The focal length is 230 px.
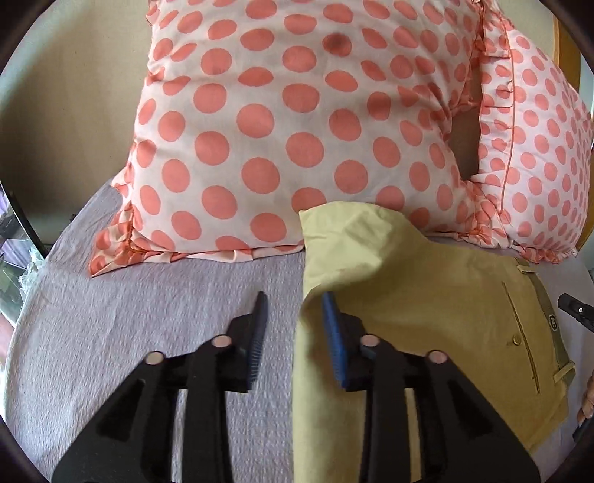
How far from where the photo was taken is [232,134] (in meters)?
0.16

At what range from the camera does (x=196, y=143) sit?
157mm

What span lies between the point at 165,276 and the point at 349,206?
17.2 cm

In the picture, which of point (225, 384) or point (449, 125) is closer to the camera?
point (225, 384)

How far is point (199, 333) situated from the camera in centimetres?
15.5

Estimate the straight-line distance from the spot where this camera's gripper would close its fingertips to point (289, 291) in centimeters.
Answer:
5.6

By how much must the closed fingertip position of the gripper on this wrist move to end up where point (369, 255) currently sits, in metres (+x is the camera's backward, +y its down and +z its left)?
(-0.010, -0.027, -0.047)

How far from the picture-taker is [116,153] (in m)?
0.33

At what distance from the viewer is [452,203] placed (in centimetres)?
20.3

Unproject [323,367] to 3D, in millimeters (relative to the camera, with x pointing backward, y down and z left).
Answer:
(-116, 71, -16)

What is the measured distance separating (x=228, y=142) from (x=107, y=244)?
0.613ft

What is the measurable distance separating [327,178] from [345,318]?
0.386 feet

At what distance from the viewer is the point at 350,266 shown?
14.0 cm

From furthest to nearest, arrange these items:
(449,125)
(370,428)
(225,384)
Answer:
(449,125), (225,384), (370,428)

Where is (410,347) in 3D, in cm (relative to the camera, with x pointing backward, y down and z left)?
(-12.5, 6.9, -7.5)

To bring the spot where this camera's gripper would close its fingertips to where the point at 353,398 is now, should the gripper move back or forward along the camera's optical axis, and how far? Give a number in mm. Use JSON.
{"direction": "back", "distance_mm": 24}

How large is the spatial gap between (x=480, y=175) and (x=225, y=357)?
0.39 m

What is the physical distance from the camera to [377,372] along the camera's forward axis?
0.06m

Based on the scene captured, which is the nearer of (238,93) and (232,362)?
(232,362)

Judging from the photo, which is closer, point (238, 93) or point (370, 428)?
point (370, 428)

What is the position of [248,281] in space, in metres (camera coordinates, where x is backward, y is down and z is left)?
(-0.188, 0.033, 0.041)

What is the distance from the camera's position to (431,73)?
0.559 feet

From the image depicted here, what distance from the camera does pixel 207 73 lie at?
0.475ft

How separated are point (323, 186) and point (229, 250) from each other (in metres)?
0.10

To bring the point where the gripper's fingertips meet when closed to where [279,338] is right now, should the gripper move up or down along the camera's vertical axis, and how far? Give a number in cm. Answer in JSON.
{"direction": "down", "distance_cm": 3.6}

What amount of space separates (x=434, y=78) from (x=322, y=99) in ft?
0.52

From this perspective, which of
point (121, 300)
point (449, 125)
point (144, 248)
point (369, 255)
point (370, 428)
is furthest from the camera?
point (449, 125)
